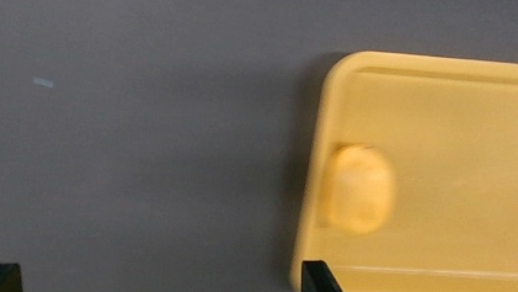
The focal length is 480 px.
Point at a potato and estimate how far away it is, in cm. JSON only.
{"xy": [361, 190], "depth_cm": 44.4}
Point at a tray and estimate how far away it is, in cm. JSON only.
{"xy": [485, 182], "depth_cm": 49.6}
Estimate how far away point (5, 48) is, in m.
0.442
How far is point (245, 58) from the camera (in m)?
0.453
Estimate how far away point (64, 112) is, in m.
0.461
